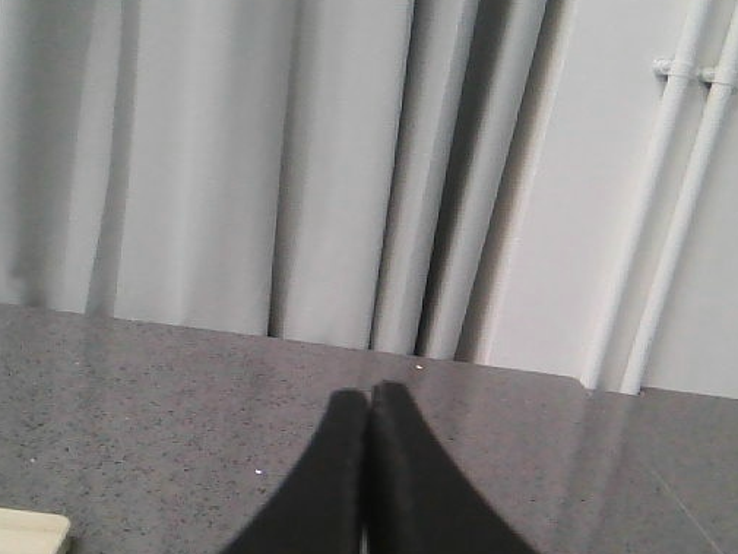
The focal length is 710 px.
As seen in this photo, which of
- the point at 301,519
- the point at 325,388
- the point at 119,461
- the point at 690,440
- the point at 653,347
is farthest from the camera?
the point at 653,347

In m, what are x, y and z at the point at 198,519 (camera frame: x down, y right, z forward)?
(0.156, -0.110, 0.473)

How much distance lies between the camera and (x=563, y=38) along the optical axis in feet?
2.301

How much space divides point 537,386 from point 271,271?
0.312 metres

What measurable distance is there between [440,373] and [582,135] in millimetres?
289

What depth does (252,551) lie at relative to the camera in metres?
0.072

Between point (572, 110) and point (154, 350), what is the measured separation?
478 mm

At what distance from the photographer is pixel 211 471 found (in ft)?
1.720

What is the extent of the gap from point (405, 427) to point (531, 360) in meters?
0.736

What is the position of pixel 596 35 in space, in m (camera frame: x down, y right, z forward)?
(-0.239, 0.226, 0.701)

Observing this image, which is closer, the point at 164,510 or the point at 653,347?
the point at 164,510

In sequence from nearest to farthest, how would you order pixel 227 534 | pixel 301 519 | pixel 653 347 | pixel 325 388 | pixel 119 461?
1. pixel 301 519
2. pixel 227 534
3. pixel 119 461
4. pixel 325 388
5. pixel 653 347

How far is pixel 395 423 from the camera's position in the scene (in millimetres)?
100

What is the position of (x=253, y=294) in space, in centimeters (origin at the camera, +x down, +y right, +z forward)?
(1.8, -12.1, 75.4)

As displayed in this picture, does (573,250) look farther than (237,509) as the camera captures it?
Yes

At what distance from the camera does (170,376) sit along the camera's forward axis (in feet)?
2.117

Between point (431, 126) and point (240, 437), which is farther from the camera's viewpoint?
point (431, 126)

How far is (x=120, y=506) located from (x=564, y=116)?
539 mm

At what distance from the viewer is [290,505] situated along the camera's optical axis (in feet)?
0.265

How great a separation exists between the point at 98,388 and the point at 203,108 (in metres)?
0.276

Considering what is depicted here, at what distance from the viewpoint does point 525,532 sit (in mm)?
527

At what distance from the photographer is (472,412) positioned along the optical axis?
0.689 meters

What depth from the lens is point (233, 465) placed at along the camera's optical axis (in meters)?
0.535
